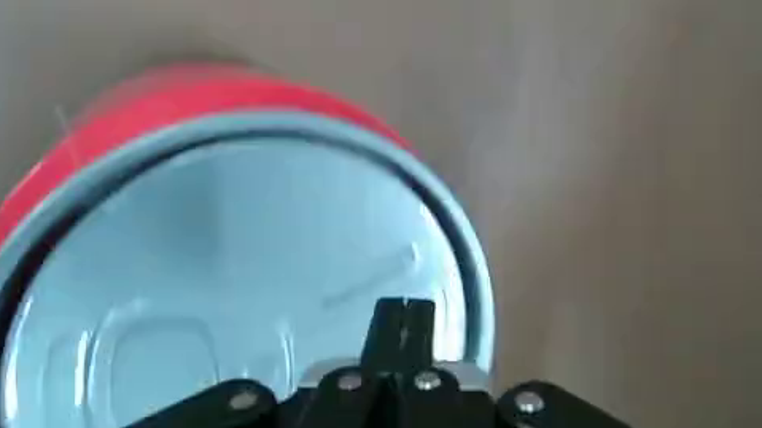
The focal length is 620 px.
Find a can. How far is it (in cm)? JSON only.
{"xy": [212, 231], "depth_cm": 18.6}
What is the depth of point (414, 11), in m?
0.418
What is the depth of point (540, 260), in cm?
48.1
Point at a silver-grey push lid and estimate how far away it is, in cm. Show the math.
Pixel: (237, 260)
Opposite edges: (8, 335), (439, 224)
Span in the image = √((439 - 8)² + (335 - 224)²) = 445 px
Actual span ≈ 13.0 cm
Depth = focal length × actual span / span in the image = 620 × 13.0 / 445 = 18.1 cm
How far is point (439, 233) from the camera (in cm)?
21.9
